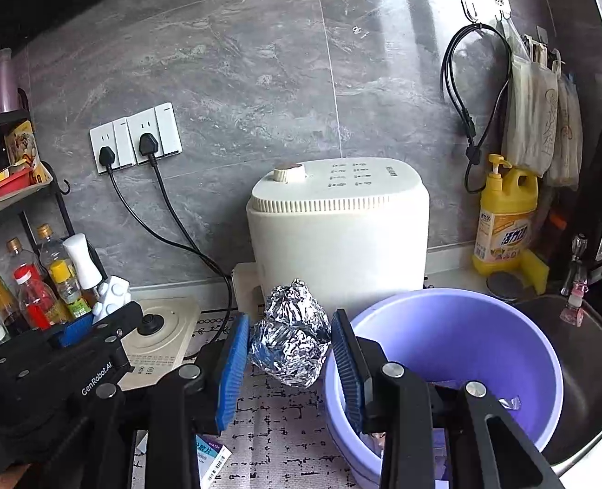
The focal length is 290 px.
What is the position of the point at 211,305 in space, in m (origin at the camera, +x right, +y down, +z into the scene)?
(-0.177, 0.122, 0.537)

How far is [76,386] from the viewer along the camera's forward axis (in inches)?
2.95

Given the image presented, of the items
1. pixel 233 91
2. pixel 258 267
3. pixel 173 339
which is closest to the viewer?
pixel 258 267

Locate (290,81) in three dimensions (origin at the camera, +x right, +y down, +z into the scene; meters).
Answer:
(-0.015, -0.255, 0.395)

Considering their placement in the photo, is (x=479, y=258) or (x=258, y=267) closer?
(x=258, y=267)

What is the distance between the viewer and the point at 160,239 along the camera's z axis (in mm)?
468

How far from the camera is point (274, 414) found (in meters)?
0.322

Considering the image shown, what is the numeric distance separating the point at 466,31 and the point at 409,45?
0.442 ft

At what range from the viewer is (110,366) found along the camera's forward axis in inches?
4.09

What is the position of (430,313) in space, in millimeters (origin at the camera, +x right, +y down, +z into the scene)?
(130, 68, 258)

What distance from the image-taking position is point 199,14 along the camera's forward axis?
0.326m

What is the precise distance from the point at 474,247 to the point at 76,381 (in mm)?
645

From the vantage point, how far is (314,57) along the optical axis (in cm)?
37.9

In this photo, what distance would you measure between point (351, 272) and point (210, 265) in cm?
32.5

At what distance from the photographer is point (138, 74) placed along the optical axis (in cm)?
35.8

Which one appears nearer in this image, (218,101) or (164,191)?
(218,101)

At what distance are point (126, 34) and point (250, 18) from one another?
0.726 ft

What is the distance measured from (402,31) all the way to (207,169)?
0.414m

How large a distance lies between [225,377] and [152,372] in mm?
382

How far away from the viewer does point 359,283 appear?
276 mm

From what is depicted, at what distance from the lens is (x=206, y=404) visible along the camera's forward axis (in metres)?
0.065

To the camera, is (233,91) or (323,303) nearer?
(323,303)

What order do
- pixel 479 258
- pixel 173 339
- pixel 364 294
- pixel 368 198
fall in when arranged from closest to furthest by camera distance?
pixel 368 198
pixel 364 294
pixel 173 339
pixel 479 258
